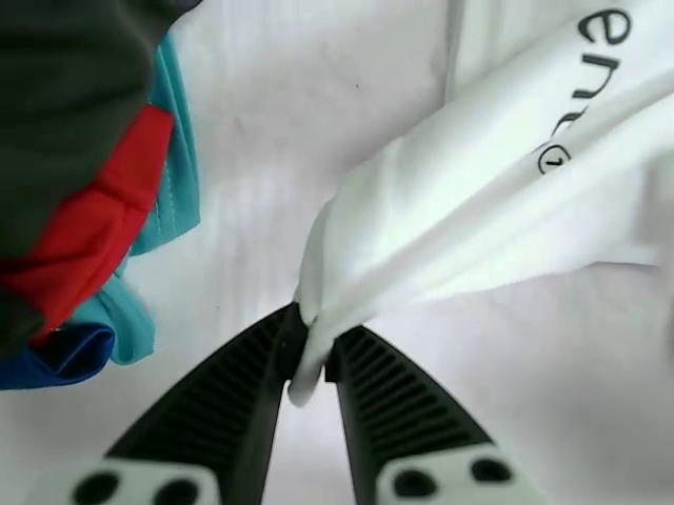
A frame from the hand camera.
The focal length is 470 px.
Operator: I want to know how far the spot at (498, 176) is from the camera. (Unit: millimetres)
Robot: approximately 155 mm
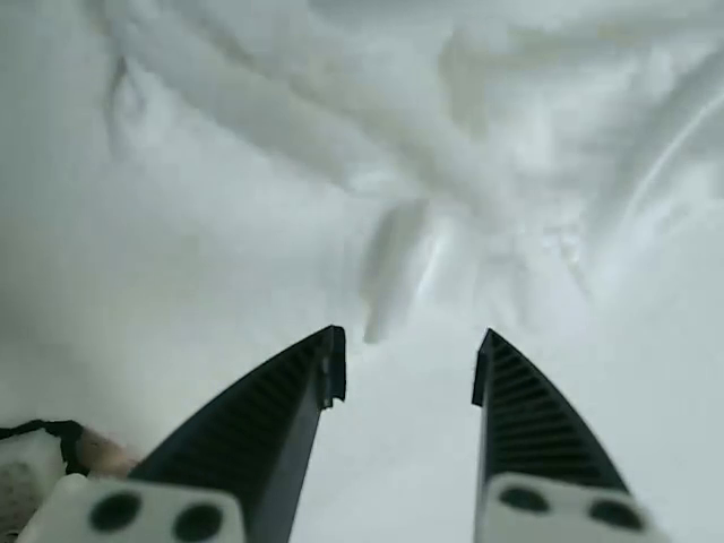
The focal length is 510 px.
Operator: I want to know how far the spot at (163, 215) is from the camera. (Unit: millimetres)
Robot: approximately 166 mm
